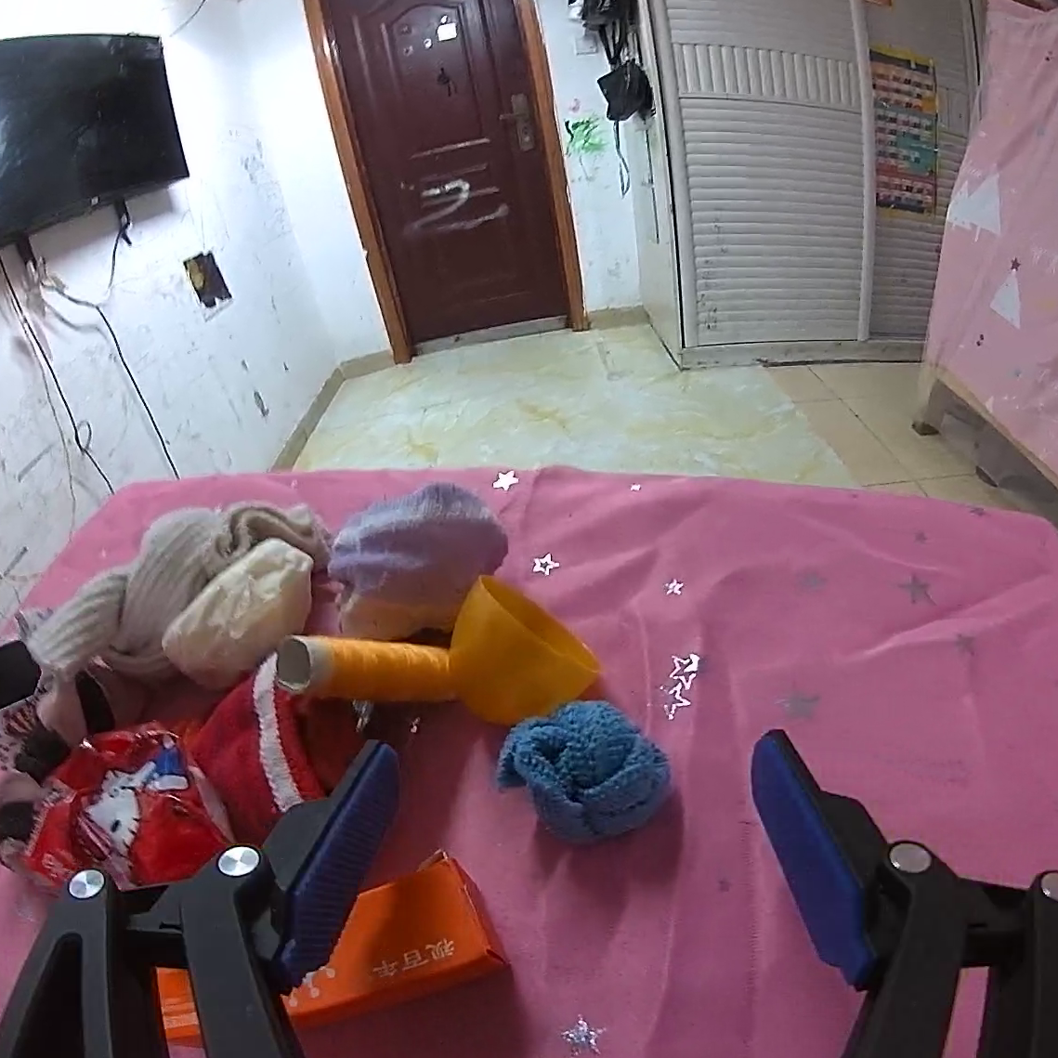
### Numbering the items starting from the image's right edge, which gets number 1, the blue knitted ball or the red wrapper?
the blue knitted ball

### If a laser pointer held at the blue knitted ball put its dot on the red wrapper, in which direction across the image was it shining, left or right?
left

